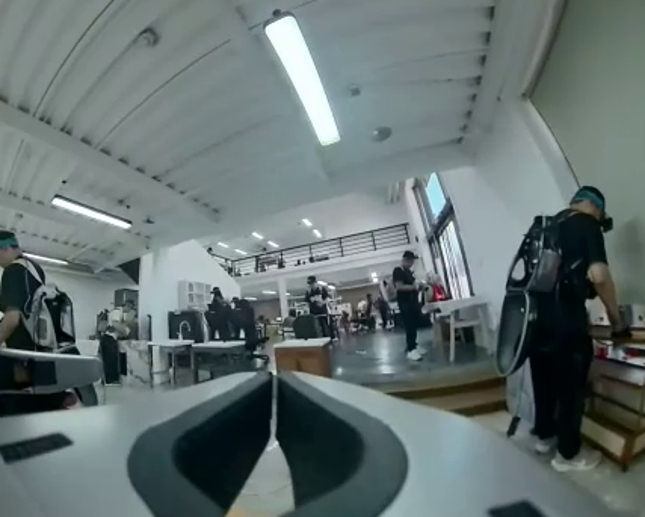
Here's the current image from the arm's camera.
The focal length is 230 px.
Quick one: depth of pixel (191, 135)? Answer in feet. Round it. Number only.
Answer: 6
Pixel (209, 179) — depth? Answer in feet. Round it. Number only.
Answer: 8
Range to pixel (265, 180)? Answer in feet. Round it. Number only.
Answer: 9
How far is pixel (136, 200) from pixel (209, 179)? Answer in feet. Round it. Number only.
Answer: 4
Figure out whether pixel (407, 260) or pixel (411, 129) is nearer the camera.
Answer: pixel (411, 129)
